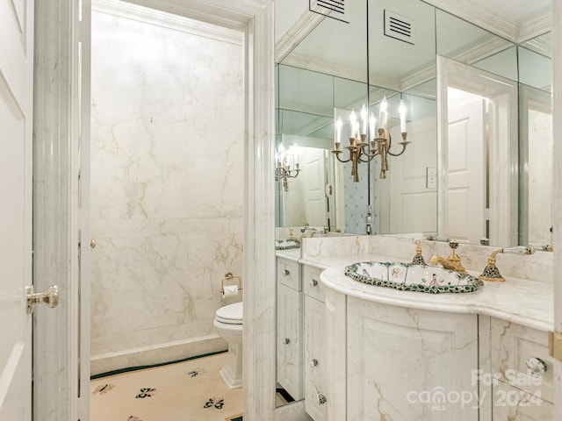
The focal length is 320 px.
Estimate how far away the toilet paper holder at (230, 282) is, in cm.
285.4
